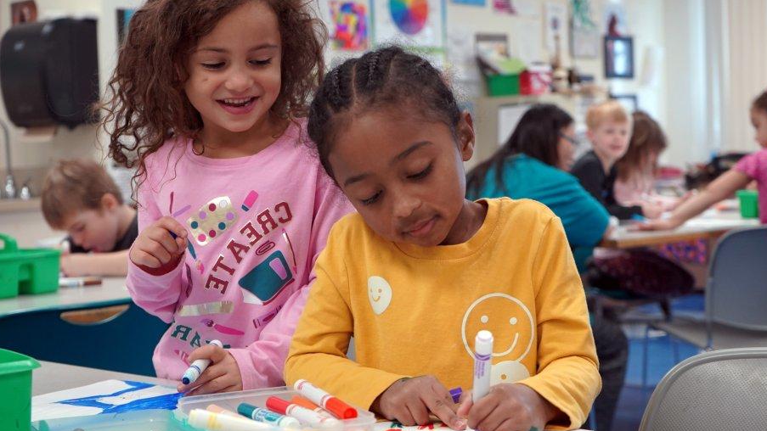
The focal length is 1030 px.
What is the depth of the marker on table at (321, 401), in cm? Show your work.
Endpoints: (293, 383), (355, 418)
Actual size ≈ 7.3 cm
Size in the image = √((355 − 293)² + (418 − 383)²) = 71 px
Depth = focal length × actual size / size in the image = 1030 × 7.3 / 71 = 105.9 cm
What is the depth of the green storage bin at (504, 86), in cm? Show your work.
Endpoints: (485, 85), (519, 85)
Actual size ≈ 22.0 cm
Size in the image = 519 − 485 = 34 px
Depth = focal length × actual size / size in the image = 1030 × 22.0 / 34 = 666.5 cm
